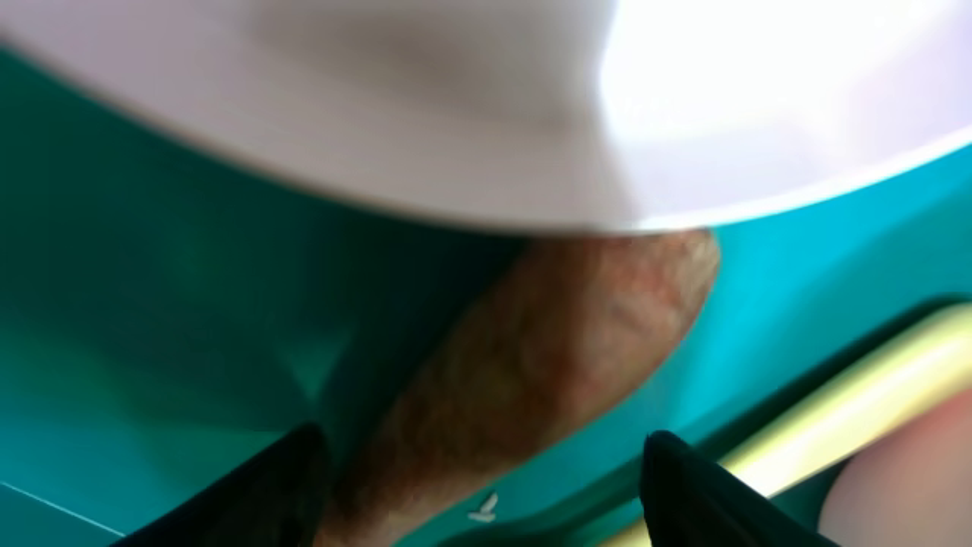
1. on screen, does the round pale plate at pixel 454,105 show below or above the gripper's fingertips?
Above
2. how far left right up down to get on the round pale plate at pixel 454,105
Left: 4 millimeters / up: 63 millimeters
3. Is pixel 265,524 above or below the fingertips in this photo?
Below
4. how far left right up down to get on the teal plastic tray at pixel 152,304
Left: 58 millimeters / up: 30 millimeters
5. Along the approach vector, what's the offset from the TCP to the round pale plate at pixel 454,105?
Roughly 6 millimeters
